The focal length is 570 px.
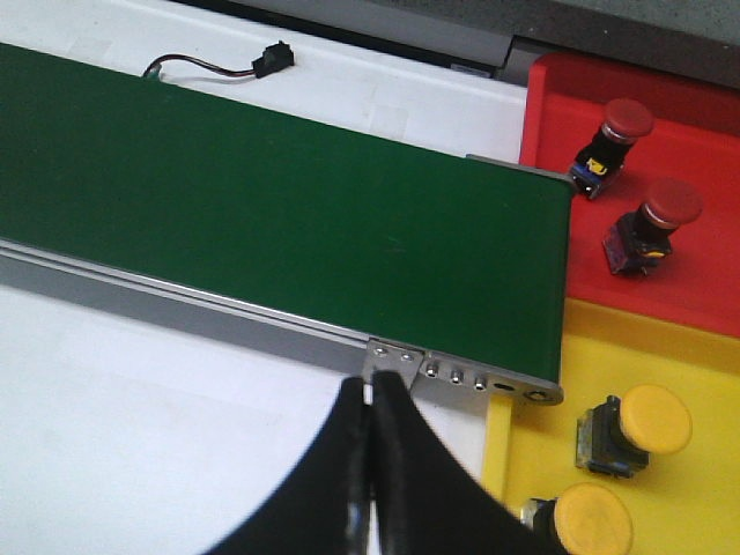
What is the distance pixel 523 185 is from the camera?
39.1 cm

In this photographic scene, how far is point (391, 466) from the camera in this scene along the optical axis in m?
0.08

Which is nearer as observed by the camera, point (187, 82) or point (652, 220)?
point (652, 220)

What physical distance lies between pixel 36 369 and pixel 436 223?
0.27 m

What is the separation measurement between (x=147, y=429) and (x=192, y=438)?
0.093 ft

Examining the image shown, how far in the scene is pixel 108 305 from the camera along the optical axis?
1.291ft

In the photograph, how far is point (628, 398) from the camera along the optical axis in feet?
1.02

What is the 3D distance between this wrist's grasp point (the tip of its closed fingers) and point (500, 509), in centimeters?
5.0

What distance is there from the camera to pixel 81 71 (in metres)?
0.41

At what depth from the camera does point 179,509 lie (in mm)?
334

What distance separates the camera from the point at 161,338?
0.39 metres

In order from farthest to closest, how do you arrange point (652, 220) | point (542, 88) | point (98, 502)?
point (542, 88) > point (652, 220) > point (98, 502)

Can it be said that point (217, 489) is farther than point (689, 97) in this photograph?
No

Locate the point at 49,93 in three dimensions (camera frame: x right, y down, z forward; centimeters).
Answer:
(-21.7, -11.7, 39.4)

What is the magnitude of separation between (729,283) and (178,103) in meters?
0.43

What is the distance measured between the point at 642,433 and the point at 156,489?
10.78 inches

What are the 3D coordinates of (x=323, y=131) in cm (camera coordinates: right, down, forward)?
(-3.0, -9.3, 39.9)

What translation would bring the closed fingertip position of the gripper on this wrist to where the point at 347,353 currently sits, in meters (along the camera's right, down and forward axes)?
(-0.016, 0.029, 0.276)

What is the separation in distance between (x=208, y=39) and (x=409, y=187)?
0.29m

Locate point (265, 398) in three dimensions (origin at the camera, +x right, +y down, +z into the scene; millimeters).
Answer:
(-66, 87, 371)

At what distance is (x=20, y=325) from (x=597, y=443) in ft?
1.23

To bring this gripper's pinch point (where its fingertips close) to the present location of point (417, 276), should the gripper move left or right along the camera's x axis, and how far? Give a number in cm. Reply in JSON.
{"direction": "right", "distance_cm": 2.9}

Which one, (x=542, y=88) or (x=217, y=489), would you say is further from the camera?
(x=542, y=88)

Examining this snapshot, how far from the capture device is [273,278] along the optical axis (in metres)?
0.34

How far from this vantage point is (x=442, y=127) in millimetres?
505

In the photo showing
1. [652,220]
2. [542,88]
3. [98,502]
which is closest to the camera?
[98,502]

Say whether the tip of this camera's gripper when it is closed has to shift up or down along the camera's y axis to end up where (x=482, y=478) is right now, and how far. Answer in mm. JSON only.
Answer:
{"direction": "down", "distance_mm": 92}
